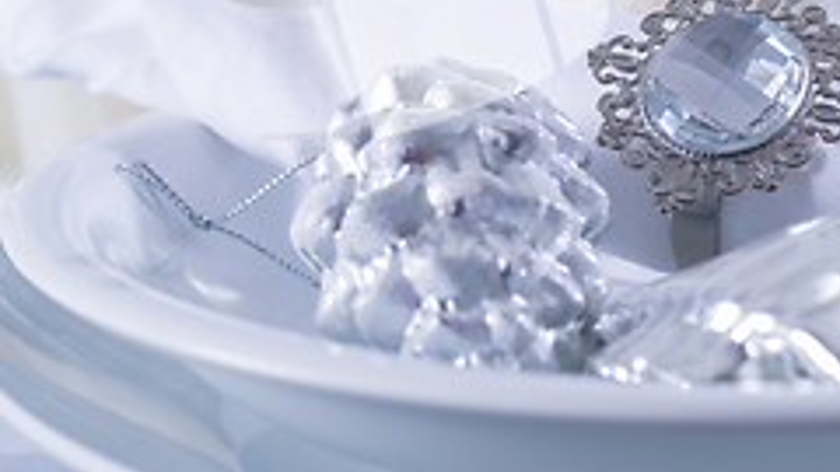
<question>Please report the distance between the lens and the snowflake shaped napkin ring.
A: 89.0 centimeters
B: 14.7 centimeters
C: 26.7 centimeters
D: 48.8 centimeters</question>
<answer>D</answer>
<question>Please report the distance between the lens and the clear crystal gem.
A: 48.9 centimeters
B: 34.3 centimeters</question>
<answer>A</answer>
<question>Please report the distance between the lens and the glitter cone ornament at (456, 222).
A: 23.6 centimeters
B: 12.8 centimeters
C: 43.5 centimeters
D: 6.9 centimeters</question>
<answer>C</answer>
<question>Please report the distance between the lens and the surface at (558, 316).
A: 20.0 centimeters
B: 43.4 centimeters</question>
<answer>B</answer>
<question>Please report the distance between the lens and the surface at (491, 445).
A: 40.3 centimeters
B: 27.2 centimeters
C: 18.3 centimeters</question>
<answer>A</answer>
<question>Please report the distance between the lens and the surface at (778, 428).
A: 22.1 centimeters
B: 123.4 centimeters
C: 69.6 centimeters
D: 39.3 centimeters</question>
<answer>D</answer>
